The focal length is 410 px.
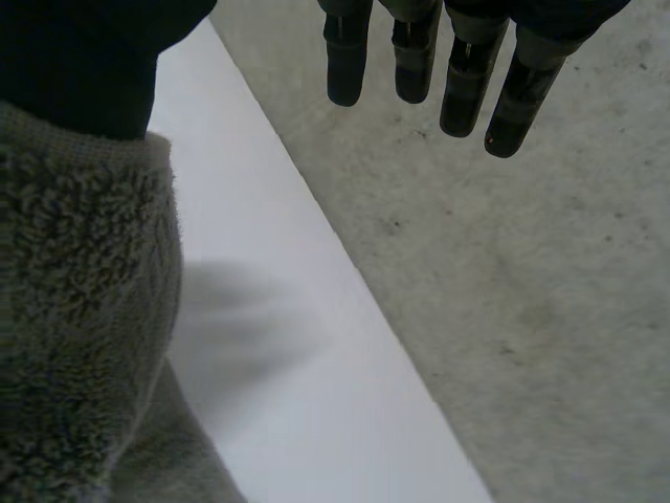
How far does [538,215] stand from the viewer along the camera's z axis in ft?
1.54

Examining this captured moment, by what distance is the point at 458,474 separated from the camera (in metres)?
0.46

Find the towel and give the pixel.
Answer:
[73,315]

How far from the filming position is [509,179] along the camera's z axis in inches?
19.02

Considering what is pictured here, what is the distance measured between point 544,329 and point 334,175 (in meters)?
0.32

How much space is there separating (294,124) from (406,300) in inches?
11.68

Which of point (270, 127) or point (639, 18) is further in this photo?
point (270, 127)

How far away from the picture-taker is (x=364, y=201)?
55.3 centimetres

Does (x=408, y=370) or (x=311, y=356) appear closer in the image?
(x=311, y=356)

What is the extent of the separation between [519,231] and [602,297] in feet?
0.36

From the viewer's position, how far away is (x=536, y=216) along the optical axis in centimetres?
47.1

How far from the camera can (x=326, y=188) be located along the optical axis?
57.6 centimetres

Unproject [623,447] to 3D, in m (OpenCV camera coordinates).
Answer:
(0.309, 0.211, 0.432)

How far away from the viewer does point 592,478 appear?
44.3 centimetres

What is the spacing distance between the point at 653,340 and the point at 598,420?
4.08 inches

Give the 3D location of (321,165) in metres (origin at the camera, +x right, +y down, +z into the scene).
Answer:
(-0.013, -0.116, 0.579)

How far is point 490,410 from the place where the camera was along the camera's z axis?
48.5 centimetres
